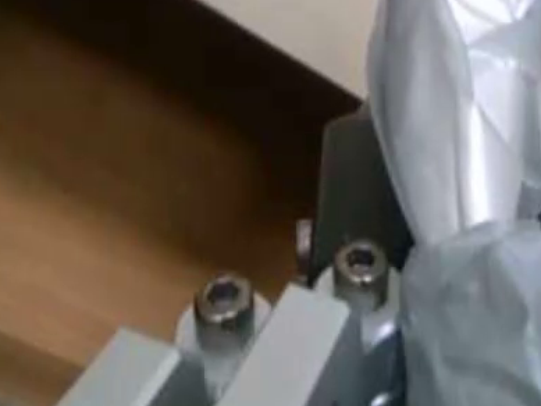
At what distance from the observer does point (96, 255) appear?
0.455 m

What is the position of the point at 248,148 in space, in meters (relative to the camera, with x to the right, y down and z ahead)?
(-0.017, -0.035, 0.558)

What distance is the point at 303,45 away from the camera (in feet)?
0.890

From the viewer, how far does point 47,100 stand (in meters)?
0.494

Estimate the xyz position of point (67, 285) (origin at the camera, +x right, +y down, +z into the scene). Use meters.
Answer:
(-0.121, 0.036, 0.437)

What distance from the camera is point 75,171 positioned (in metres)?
0.477

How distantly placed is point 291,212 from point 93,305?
0.168m

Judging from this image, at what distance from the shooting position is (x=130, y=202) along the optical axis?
1.589 feet

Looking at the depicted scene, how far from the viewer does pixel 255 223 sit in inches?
20.64

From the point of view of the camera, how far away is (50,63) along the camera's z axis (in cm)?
51.1

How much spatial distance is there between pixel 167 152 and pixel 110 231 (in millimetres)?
73

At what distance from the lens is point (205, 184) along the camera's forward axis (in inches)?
20.52

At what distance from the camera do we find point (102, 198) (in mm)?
476

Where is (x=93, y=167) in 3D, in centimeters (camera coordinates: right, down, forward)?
(-11.9, -2.0, 48.5)
